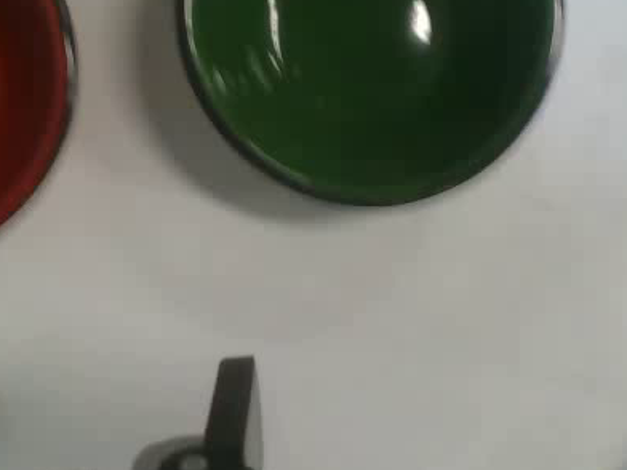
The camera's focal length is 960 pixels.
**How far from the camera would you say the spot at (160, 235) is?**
43.1 cm

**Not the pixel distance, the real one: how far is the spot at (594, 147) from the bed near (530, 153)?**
Bed not visible

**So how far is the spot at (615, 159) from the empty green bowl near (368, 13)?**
14.1 cm

